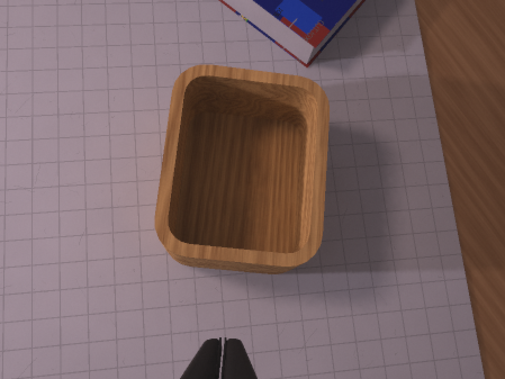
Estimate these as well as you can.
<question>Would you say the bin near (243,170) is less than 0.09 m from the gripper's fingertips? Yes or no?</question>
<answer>No</answer>
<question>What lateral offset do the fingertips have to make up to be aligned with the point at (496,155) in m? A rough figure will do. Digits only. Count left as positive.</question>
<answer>-0.18</answer>
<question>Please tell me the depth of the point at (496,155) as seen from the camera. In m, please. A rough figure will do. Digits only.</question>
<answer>0.34</answer>
